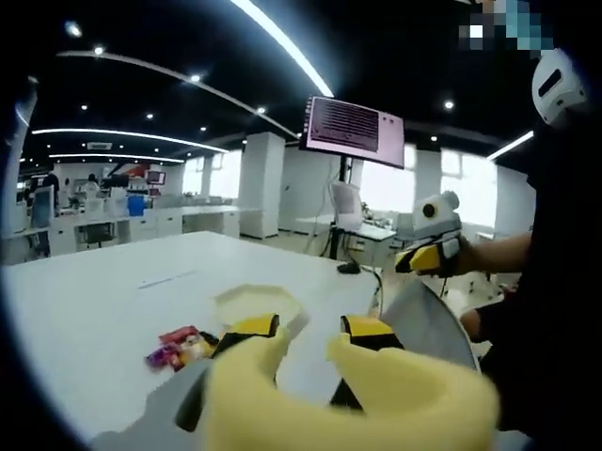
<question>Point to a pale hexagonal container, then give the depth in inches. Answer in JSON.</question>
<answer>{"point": [255, 305], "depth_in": 18}</answer>
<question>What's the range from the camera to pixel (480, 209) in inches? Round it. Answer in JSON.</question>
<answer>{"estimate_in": 132}</answer>
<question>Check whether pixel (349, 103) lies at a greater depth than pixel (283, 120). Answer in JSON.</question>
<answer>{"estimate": false}</answer>
